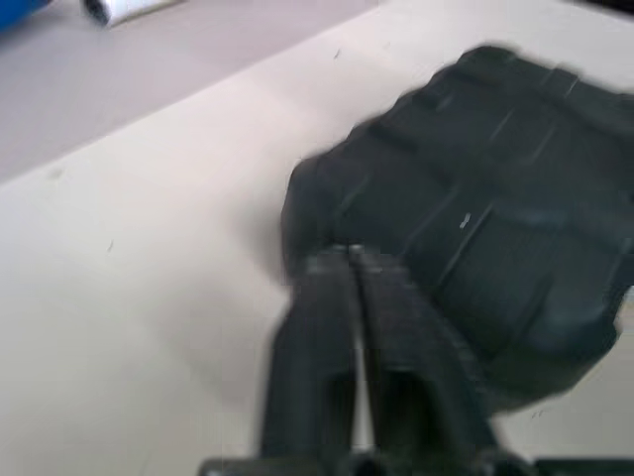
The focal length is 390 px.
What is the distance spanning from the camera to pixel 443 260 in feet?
0.37

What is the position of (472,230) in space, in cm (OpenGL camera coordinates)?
(4.9, 0.3, -12.1)

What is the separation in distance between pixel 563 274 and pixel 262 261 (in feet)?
0.36

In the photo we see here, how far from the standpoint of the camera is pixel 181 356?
0.14m

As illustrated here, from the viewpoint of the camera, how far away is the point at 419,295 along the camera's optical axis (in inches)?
2.87

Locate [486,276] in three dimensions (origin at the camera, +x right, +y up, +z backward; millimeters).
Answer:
(49, -10, -112)

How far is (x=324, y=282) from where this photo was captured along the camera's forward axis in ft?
0.25

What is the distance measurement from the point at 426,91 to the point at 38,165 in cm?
20.0

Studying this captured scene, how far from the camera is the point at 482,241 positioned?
119 millimetres

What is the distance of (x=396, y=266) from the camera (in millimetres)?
83

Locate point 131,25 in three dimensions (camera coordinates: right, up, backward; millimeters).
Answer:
(-142, 166, -298)

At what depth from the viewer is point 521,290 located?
0.11 metres

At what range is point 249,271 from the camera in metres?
0.17

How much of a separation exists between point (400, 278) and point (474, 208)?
0.211 ft

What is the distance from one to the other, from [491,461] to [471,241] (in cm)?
7.6

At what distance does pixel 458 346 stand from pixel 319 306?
0.02m

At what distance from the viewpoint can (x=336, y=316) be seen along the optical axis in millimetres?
68
